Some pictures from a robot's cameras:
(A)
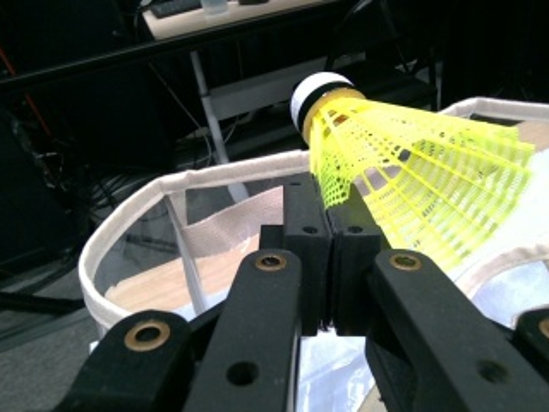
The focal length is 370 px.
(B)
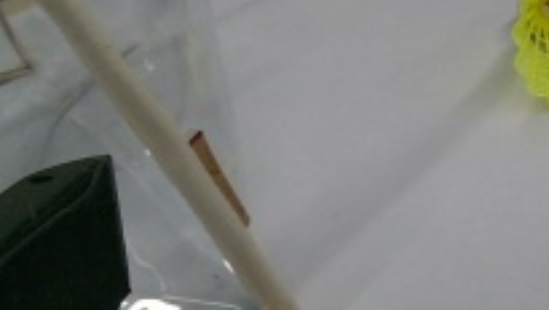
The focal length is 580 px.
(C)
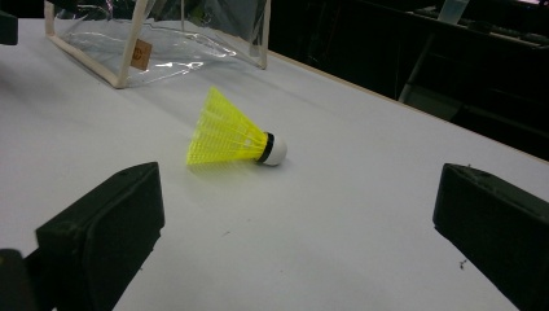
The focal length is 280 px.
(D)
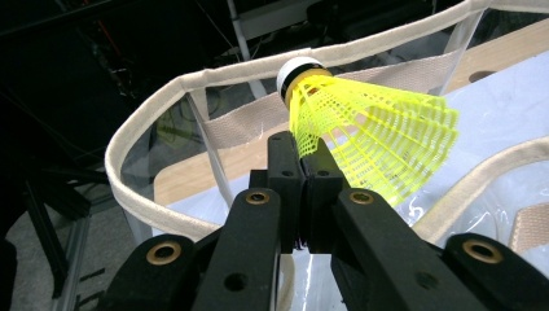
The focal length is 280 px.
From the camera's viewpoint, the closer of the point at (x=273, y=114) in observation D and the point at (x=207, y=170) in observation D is the point at (x=273, y=114) in observation D.
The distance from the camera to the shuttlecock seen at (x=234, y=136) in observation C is 0.2 metres.
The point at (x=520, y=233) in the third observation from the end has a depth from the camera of 0.2 metres.
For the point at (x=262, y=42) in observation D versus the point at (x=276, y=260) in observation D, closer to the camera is the point at (x=276, y=260) in observation D.
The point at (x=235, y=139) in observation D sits 0.2 metres from the camera.
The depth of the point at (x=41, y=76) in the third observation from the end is 0.3 metres.
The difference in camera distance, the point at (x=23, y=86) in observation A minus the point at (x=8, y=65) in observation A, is -0.6 metres.
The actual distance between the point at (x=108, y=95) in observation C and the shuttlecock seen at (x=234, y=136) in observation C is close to 0.2 metres.
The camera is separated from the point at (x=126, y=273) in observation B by 0.1 metres.
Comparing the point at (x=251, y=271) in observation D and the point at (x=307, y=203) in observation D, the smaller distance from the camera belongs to the point at (x=251, y=271) in observation D.
